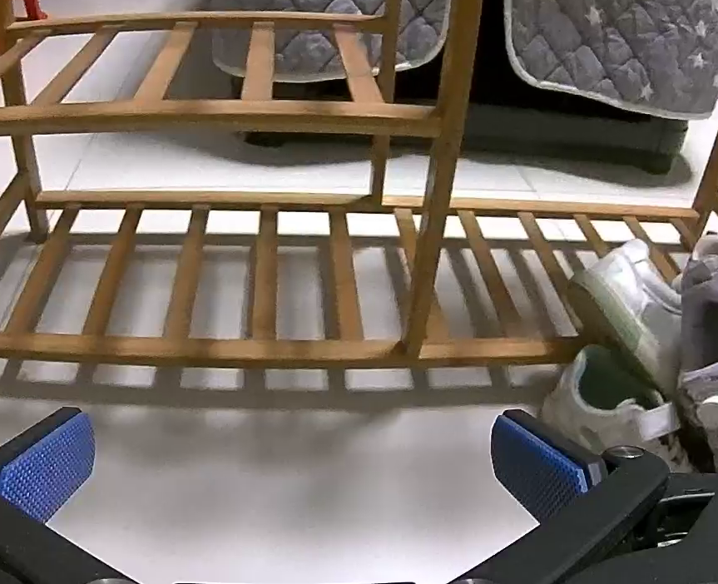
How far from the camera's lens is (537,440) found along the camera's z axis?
0.12 m

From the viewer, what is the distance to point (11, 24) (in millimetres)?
471

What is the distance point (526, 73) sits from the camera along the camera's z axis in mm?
748

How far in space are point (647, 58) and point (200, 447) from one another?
0.70m

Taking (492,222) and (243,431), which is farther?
(492,222)

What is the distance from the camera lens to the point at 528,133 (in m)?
0.82

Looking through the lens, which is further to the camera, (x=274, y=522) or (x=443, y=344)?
(x=443, y=344)

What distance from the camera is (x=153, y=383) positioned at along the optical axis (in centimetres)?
48.3

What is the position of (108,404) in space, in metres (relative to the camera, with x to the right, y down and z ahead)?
(-0.196, 0.091, 0.460)

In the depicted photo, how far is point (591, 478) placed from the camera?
10.0 cm

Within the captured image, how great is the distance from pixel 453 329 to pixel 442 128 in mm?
253

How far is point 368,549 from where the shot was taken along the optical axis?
0.39 meters

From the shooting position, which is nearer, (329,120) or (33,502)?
(33,502)

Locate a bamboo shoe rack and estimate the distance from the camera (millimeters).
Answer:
[180, 124], 325 millimeters

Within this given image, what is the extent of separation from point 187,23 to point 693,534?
20.50 inches

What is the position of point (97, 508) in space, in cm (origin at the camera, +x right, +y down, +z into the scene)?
(-17.6, 15.2, 38.6)

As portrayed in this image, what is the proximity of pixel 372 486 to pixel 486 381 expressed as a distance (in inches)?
5.74

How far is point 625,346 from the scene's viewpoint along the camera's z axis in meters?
0.43
